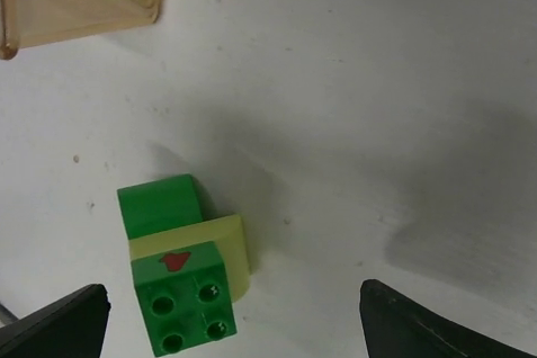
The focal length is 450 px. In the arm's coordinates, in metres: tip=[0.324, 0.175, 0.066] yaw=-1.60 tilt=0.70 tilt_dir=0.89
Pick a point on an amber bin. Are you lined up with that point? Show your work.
Amber bin: pixel (10, 5)
Going straight down, the gripper lands at: (292, 242)
Offset right in the image ≈ -0.051 m
Offset up in the image ≈ 0.087 m
Image right, in the arm's axes = (cos(yaw), sin(yaw)) = (cos(-1.60), sin(-1.60)) = (-0.029, -1.000)
Image up, in the arm's axes = (-sin(yaw), cos(yaw)) = (1.000, -0.029)
Move = offset right × image right + offset up × image up = -0.051 × (-0.029, -1.000) + 0.087 × (1.000, -0.029) = (0.088, 0.048) m
Goal = tip + move = (0.324, 0.175) + (0.088, 0.048) = (0.412, 0.223) m
Length of the move = √(0.088² + 0.048²) = 0.100 m
Lined up (within 0.02 m)? 0.100 ≥ 0.02, so no
